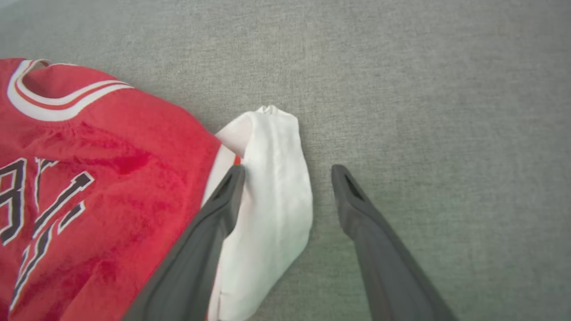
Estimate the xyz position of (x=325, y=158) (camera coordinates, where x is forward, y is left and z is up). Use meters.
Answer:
(0.127, -0.024, 0.000)

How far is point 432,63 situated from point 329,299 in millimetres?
151

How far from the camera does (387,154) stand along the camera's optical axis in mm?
123

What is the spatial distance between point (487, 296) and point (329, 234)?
0.08 meters

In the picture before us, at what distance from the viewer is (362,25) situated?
0.15 metres

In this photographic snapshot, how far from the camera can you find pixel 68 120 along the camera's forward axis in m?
0.14

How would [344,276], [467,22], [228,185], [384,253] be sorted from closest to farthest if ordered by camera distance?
[384,253]
[228,185]
[344,276]
[467,22]

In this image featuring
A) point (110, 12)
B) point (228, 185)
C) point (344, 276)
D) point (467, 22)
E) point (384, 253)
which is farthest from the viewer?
point (110, 12)

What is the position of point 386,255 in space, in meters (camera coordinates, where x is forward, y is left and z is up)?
(0.065, -0.031, -0.030)

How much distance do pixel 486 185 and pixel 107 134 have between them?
0.22 m

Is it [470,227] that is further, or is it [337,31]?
[337,31]

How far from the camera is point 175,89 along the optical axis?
161mm

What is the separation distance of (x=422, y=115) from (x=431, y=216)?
0.187 ft

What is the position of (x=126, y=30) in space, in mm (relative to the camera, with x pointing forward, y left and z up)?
(197, 147, 119)

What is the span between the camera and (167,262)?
0.06 meters

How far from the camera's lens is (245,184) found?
4.19 inches

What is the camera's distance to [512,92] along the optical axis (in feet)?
0.40

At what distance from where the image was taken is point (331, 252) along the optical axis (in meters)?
0.12

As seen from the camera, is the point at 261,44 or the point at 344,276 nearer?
the point at 344,276

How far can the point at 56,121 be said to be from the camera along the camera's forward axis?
14.1 cm

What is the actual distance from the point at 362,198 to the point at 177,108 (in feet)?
0.39

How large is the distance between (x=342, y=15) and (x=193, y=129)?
0.13m

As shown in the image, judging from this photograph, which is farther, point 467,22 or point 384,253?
point 467,22
